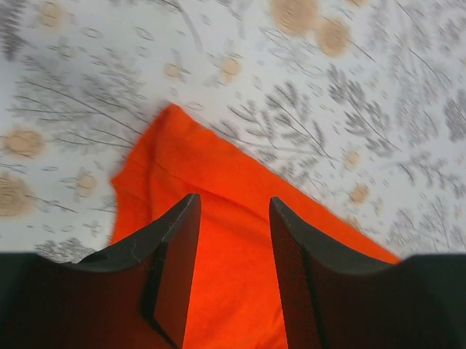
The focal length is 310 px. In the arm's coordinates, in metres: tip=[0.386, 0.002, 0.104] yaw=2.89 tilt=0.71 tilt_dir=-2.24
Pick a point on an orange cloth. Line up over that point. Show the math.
Orange cloth: at (179, 158)
Where the gripper would land: (196, 165)
Error right in the image ≈ -0.012 m
Error up in the image ≈ 0.005 m
Image right, in the arm's axes = (cos(yaw), sin(yaw)) = (cos(2.89), sin(2.89)) = (-0.969, 0.249)
Image up, in the arm's axes = (-sin(yaw), cos(yaw)) = (-0.249, -0.969)
Move = error right × image right + error up × image up = -0.012 × (-0.969, 0.249) + 0.005 × (-0.249, -0.969) = (0.010, -0.008) m
Target = tip + move = (0.386, 0.002) + (0.010, -0.008) = (0.396, -0.006) m
Length of the move = √(0.010² + (-0.008)²) = 0.013 m
Lined up already (within 0.02 m)? 0.013 < 0.02, so yes
